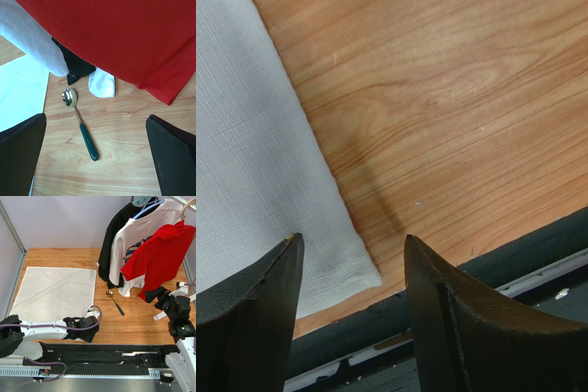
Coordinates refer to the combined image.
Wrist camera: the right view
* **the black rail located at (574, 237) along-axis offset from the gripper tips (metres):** 0.021
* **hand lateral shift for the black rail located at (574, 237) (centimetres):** right 11.4
